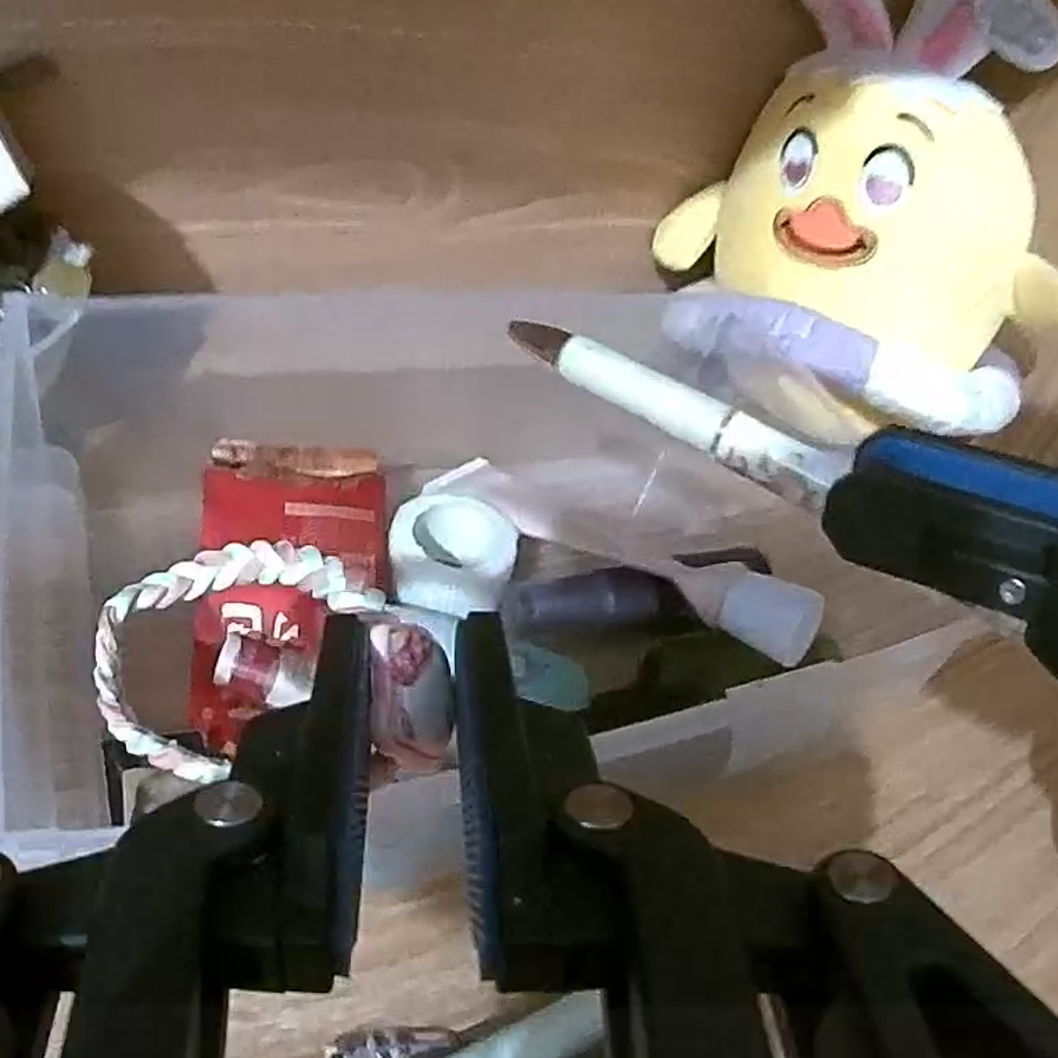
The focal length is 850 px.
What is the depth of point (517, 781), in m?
0.083
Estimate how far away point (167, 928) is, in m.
0.061
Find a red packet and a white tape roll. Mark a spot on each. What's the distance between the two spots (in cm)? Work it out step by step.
Red packet: at (259, 490), depth ≈ 24.7 cm
White tape roll: at (452, 553), depth ≈ 25.3 cm
Difference across the image ≈ 6.0 cm
Depth difference = 25.3 − 24.7 = 0.6 cm
Total distance = √(difference across the image² + depth difference²) = √(6.0² + 0.6²) = 6.0 cm
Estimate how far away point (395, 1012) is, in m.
0.167
